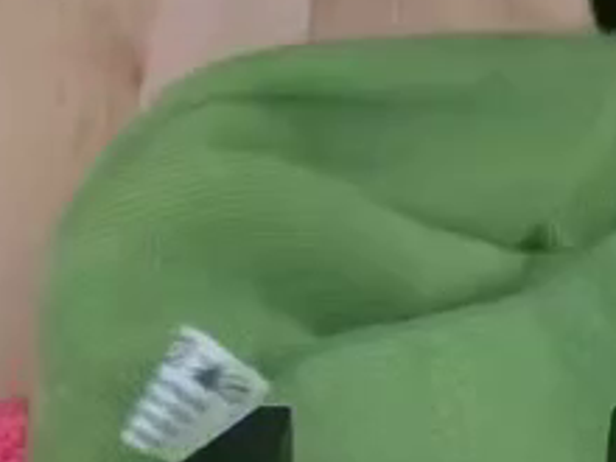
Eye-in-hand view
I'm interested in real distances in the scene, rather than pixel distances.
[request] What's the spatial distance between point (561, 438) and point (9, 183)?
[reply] approx. 0.158 meters
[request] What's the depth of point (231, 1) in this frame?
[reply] approx. 0.290 meters
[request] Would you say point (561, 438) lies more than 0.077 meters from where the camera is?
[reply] yes
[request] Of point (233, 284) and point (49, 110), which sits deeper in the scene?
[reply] point (49, 110)
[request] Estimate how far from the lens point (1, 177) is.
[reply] approx. 0.247 meters
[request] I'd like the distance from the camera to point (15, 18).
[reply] approx. 0.275 meters
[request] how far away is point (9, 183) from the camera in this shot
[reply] approx. 0.247 meters
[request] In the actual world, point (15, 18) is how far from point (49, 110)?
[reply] approx. 0.035 meters
